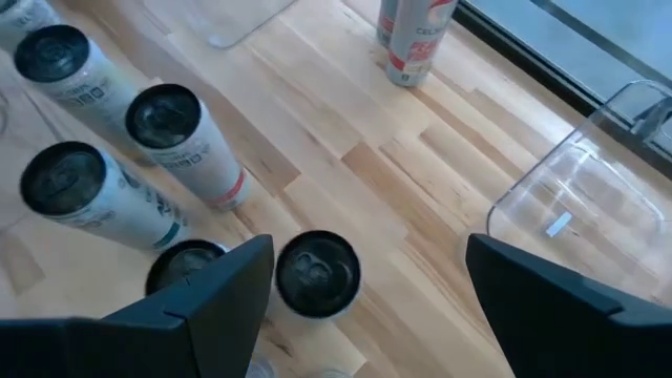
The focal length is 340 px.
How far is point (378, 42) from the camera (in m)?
0.471
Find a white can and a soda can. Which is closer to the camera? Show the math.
White can: at (19, 21), depth ≈ 28.3 cm
Soda can: at (421, 25), depth ≈ 34.6 cm
Comparison: 28.3 < 34.6
Closer: white can
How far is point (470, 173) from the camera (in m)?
0.408
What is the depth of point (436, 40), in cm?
37.0
